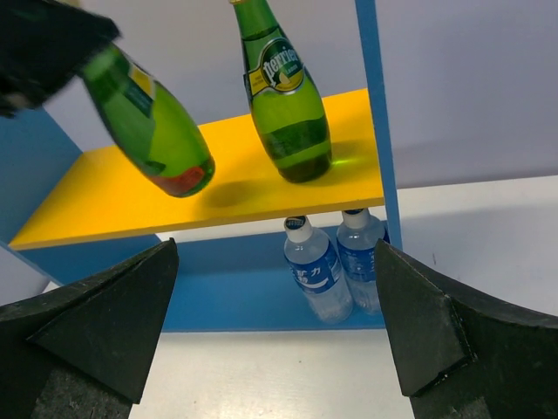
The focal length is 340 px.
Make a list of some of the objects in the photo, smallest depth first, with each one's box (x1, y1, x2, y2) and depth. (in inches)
1. clear plastic water bottle: [337, 209, 387, 314], 15.5 in
2. clear plastic water bottle: [284, 216, 353, 323], 16.1 in
3. blue and yellow shelf: [0, 0, 401, 332], 17.9 in

